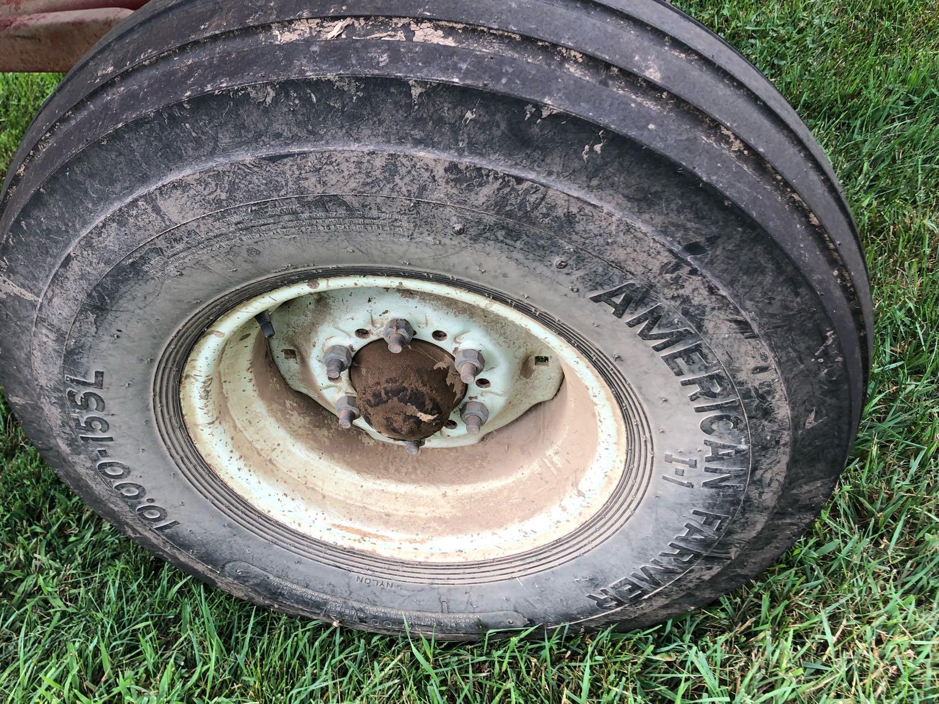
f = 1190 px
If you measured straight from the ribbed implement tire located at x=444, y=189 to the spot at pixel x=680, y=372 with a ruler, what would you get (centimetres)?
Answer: 28 cm
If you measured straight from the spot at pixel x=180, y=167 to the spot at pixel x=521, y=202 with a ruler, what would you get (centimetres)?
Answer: 30 cm
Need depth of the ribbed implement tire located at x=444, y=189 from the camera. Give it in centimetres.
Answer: 103 cm
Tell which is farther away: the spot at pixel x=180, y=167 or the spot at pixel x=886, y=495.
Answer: the spot at pixel x=886, y=495
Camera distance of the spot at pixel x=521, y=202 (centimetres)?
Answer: 102 cm
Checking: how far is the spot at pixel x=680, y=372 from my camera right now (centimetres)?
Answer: 108 cm
